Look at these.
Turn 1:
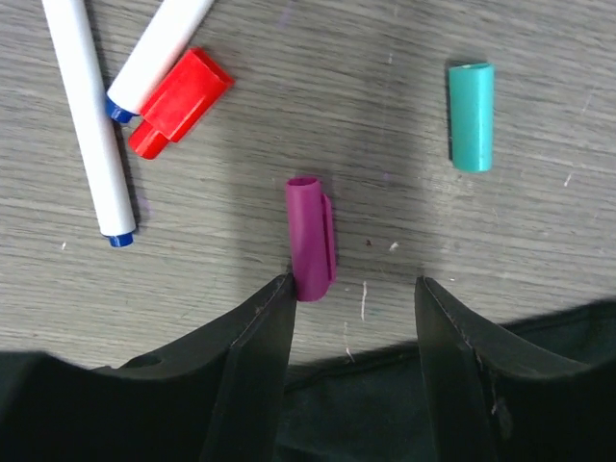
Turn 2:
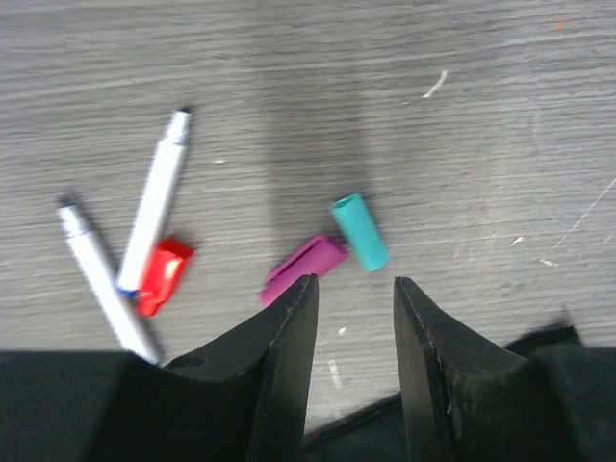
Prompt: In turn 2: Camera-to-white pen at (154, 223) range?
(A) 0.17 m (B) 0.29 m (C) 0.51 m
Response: A

